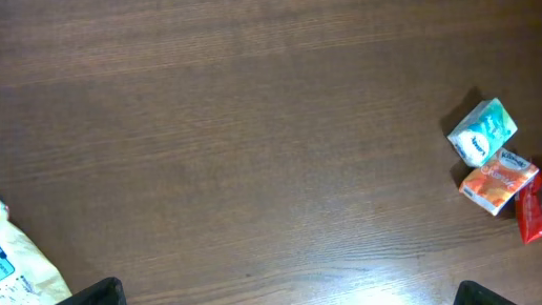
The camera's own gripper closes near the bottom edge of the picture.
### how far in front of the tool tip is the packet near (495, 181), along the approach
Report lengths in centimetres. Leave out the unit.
30.3

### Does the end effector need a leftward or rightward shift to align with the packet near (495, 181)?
right

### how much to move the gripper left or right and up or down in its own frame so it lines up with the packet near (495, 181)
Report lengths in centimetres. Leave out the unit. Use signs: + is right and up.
(25.2, -11.0)

